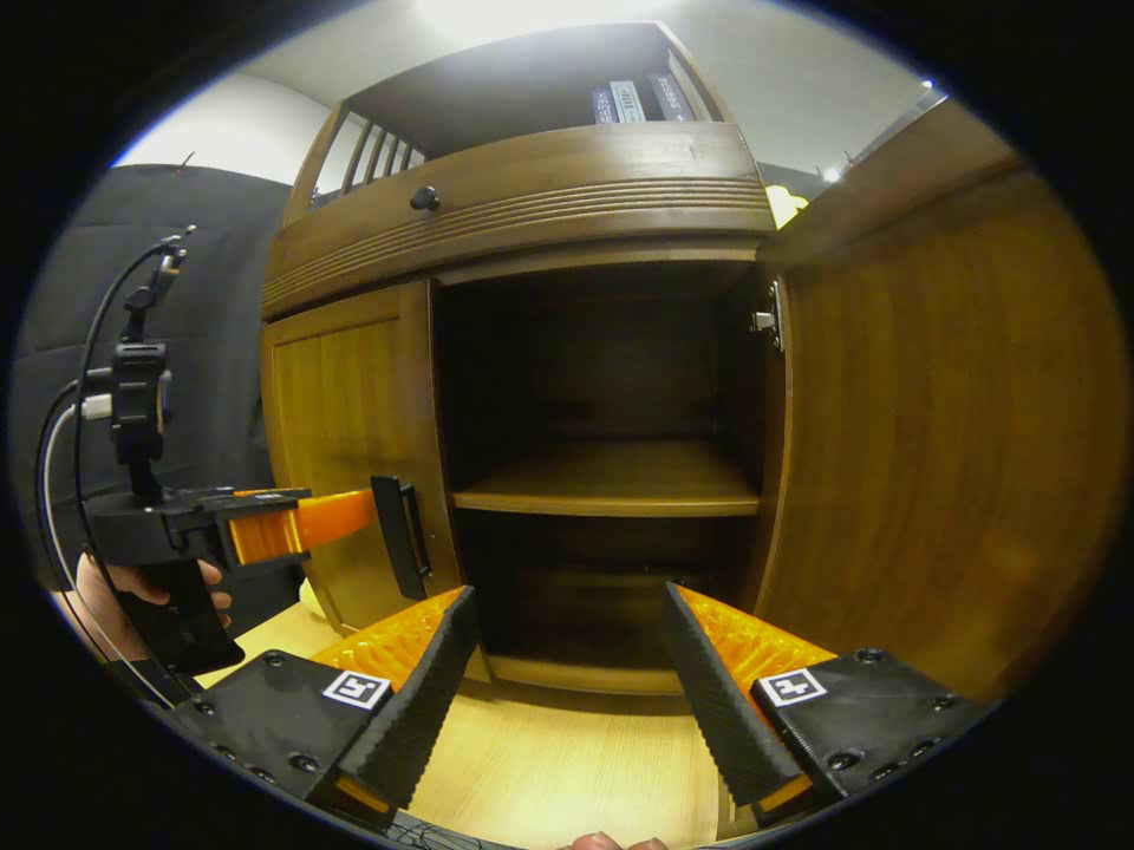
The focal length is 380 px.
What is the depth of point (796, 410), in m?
0.209
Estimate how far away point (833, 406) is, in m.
0.170
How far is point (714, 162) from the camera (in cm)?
19.4
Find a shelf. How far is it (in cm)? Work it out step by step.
Position in the image: (616, 478)
Edges: (474, 484), (737, 477)
Span in the image = sqrt((737 - 474)^2 + (484 - 477)^2) = 263 px
Real span: about 24.4 cm
Distance from the camera = focal length * real span / span in the image = 380 * 24.4 / 263 = 35.3 cm
